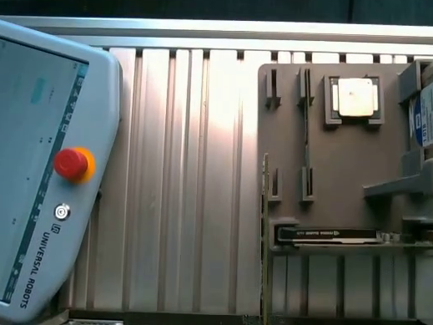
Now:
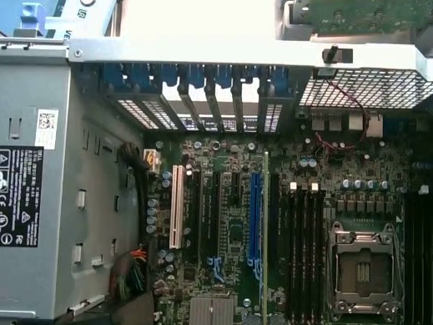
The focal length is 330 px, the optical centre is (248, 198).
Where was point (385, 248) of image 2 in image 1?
out of view
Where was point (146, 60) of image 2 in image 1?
out of view
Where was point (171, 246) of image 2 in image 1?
out of view
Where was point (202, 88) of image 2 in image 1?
out of view
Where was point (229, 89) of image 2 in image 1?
out of view
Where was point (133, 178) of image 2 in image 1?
out of view
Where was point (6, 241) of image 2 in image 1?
out of view
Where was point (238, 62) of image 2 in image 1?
out of view
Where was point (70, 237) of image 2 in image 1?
out of view
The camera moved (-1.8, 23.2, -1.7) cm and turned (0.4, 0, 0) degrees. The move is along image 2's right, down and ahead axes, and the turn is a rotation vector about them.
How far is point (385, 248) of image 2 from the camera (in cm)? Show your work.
Match in image 1: out of view, so can't triangulate
Estimated depth ≈ 34.0 cm
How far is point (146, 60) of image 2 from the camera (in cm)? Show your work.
Match in image 1: out of view, so can't triangulate
Estimated depth ≈ 20.9 cm
